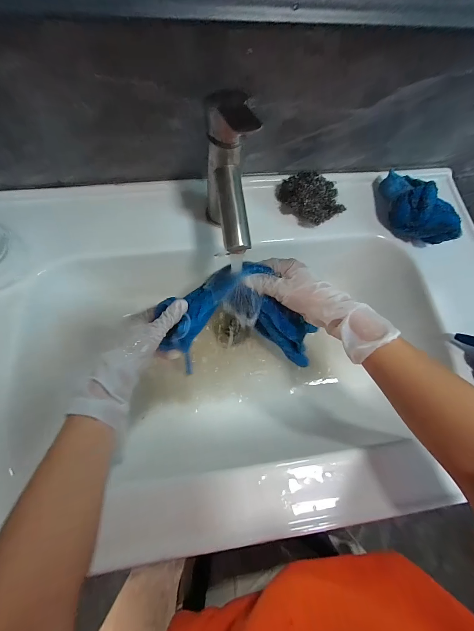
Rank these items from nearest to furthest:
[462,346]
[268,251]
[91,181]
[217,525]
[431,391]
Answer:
[431,391], [217,525], [462,346], [91,181], [268,251]

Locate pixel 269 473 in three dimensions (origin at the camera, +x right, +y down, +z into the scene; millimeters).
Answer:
(40, 197, 343)

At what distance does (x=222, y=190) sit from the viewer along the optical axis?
309mm

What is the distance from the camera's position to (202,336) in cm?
50.7

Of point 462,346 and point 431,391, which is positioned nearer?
point 431,391

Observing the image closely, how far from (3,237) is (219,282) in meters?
0.27

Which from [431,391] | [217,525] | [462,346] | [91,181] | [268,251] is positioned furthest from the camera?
[268,251]

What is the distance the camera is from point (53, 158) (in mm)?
374

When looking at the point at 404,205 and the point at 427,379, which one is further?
the point at 404,205

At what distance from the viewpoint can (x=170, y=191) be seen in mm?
438

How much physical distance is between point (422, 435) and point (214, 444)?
0.28 metres

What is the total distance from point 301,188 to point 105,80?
26.8 centimetres

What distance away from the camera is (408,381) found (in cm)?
27.4

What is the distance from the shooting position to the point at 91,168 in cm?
40.6

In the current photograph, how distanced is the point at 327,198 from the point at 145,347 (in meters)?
0.33

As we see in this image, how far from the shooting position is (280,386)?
0.47m

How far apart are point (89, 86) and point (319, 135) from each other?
0.30 m

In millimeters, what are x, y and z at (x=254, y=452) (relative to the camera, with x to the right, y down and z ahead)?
(27, 209, 418)

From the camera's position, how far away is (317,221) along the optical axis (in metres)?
0.41

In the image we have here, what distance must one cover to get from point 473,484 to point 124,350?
1.156 feet

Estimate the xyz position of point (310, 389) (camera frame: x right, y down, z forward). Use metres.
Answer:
(0.123, 0.125, 0.462)

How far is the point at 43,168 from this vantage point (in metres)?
0.38
